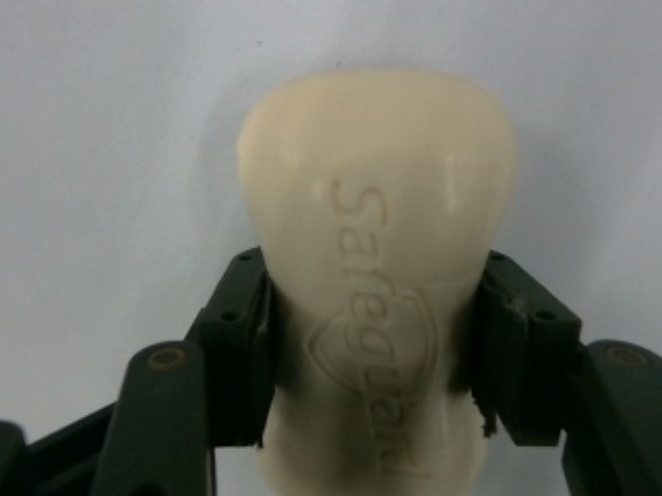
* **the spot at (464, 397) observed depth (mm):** 82
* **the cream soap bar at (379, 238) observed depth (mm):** 69
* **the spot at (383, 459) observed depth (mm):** 77
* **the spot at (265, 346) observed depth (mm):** 77
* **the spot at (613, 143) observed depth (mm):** 101
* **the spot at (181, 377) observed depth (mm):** 62
